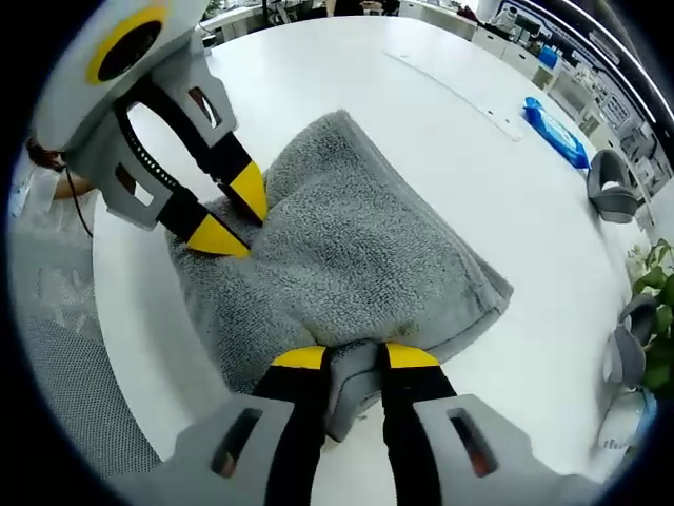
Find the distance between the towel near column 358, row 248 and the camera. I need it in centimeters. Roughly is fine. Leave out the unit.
11
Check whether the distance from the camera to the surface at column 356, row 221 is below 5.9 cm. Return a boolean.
false
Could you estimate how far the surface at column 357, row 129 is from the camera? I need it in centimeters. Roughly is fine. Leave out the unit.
13
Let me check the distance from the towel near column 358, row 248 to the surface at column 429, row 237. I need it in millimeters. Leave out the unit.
39
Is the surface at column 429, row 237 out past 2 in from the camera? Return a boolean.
true
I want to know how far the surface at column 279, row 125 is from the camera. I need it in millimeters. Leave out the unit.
199
